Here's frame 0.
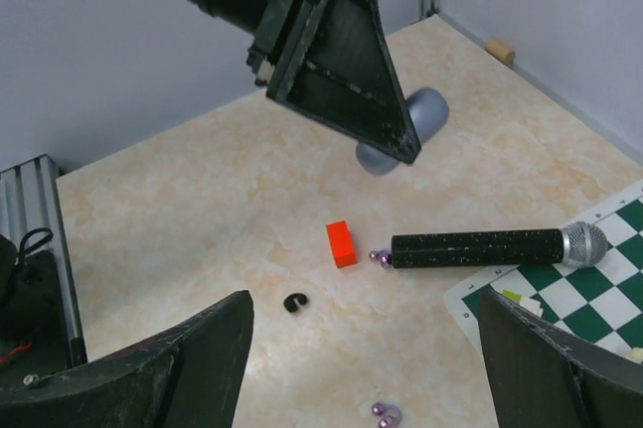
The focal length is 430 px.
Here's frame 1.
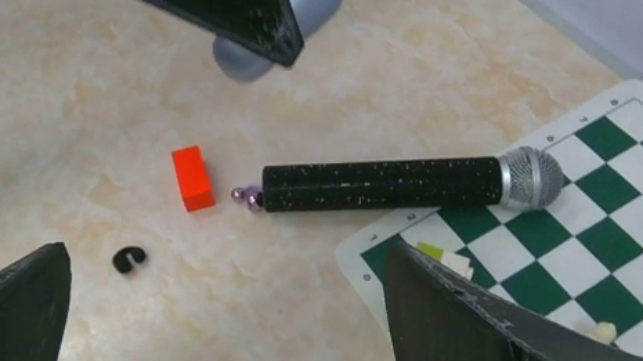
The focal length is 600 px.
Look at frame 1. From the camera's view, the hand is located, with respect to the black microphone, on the left.
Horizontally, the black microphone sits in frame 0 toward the right.
